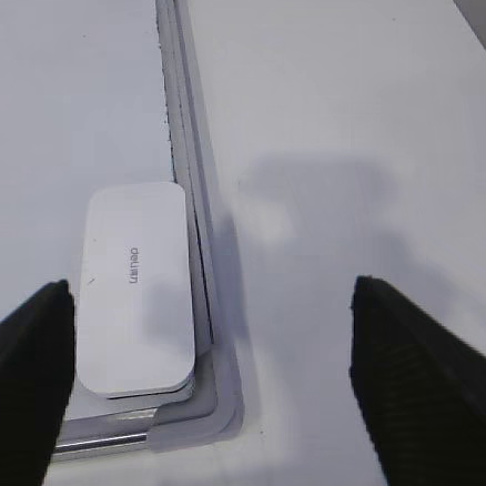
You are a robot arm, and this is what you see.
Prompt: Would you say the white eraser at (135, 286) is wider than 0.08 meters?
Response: No

